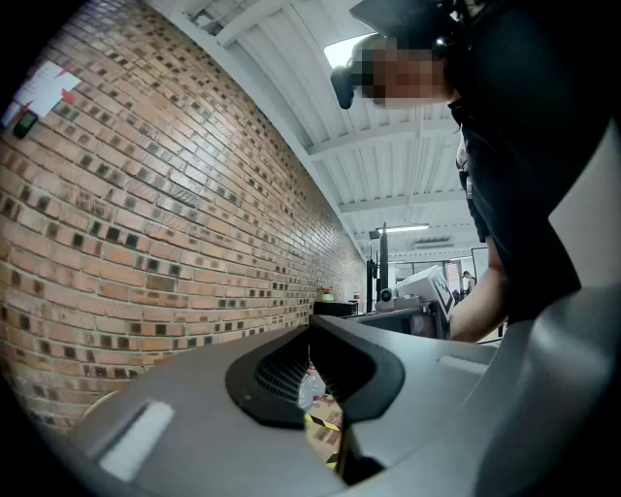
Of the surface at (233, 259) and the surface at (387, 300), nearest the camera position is the surface at (387, 300).
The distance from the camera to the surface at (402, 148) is 1.54 meters.
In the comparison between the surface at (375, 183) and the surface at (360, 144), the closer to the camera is the surface at (360, 144).
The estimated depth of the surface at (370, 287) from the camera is 1.46 meters.
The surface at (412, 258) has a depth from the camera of 4.32 meters.
